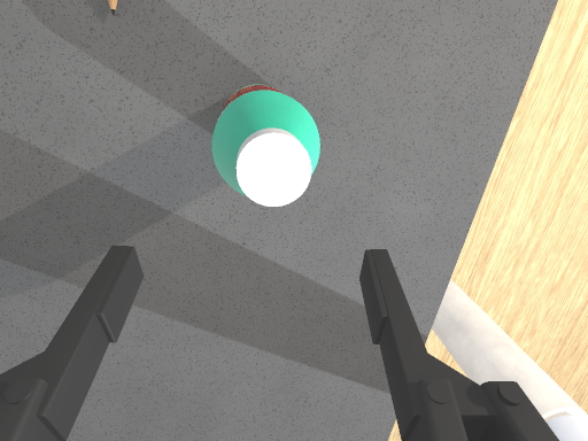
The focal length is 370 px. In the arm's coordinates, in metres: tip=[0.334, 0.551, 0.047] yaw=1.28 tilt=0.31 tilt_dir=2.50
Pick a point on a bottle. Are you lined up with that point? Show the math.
Bottle: at (269, 152)
Where the gripper would land: (248, 192)
Gap right in the picture ≈ 0.009 m
Gap up in the picture ≈ 0.027 m
Picture right, in the arm's axes = (cos(yaw), sin(yaw)) = (cos(1.28), sin(1.28)) = (0.287, 0.958)
Picture up, in the arm's axes = (-sin(yaw), cos(yaw)) = (-0.958, 0.287)
Move = gap right × picture right + gap up × picture up = 0.009 × (0.287, 0.958) + 0.027 × (-0.958, 0.287) = (-0.023, 0.016) m
New position = tip + move = (0.334, 0.551) + (-0.023, 0.016) = (0.311, 0.567) m
Distance to move = √((-0.023)² + 0.016²) = 0.028 m
Lined up (within 0.02 m)? 0.028 ≥ 0.02, so no
